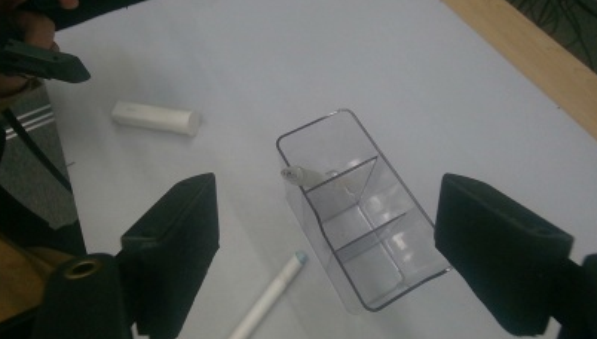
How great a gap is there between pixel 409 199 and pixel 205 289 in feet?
0.621

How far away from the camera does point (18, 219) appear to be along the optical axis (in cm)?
45.6

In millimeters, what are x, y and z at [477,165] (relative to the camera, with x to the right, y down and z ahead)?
(183, -4, 333)

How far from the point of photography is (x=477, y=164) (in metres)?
0.334

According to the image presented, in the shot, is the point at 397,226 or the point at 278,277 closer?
the point at 397,226

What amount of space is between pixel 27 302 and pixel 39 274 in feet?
0.142

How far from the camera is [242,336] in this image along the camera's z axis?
0.858 ft

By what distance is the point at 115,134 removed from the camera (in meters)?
0.352

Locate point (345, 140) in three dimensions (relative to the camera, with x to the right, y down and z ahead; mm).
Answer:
(37, -23, 259)

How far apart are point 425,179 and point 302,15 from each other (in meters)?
0.269

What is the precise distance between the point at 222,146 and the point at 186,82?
10.2 cm

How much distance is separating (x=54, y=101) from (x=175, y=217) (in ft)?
1.332

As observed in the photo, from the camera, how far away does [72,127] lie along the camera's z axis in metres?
0.356

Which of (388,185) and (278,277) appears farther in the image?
(278,277)

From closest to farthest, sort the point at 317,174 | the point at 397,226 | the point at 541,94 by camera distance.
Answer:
the point at 317,174, the point at 397,226, the point at 541,94

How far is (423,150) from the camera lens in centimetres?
34.1

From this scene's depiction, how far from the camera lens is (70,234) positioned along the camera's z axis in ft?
1.333

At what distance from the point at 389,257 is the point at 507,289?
228 millimetres

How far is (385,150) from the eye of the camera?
1.120 feet

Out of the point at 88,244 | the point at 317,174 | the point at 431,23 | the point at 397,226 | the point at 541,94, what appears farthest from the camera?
the point at 431,23

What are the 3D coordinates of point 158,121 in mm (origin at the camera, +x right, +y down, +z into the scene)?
(-148, -51, 336)

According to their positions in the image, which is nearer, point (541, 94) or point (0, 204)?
point (541, 94)

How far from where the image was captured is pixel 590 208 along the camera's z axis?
313 mm
